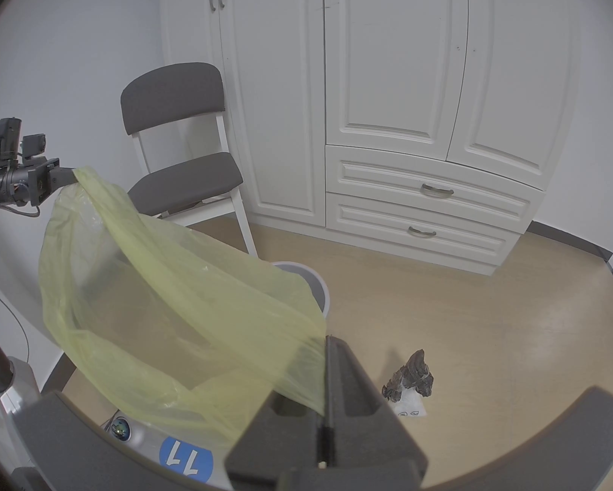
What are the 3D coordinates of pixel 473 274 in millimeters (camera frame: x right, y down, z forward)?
(738, 137, 688)

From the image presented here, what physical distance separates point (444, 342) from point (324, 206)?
670 millimetres

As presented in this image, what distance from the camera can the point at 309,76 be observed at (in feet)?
1.600

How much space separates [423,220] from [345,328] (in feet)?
1.566

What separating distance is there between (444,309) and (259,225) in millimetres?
946

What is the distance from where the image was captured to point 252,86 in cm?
56.9

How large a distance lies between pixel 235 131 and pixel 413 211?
30.57 inches

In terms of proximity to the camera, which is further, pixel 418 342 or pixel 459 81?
pixel 418 342

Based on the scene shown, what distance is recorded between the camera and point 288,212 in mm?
897

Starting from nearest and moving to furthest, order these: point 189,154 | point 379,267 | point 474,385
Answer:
point 474,385
point 379,267
point 189,154

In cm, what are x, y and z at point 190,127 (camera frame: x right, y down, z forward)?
(-57.6, -56.5, 78.3)

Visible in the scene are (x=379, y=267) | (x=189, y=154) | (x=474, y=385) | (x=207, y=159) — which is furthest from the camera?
(x=189, y=154)

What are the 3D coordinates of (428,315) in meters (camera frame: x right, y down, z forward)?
(0.424, 0.249, 0.595)

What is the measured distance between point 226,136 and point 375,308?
914 mm

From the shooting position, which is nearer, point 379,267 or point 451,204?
point 451,204

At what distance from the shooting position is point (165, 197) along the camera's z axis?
408 millimetres

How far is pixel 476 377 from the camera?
40.2 cm

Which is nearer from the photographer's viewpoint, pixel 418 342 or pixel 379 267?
pixel 418 342

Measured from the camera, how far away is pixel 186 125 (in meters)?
0.785

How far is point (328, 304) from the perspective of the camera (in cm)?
40.7

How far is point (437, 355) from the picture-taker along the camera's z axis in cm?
48.8

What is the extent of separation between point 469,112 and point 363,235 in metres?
0.591

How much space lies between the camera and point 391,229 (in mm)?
737
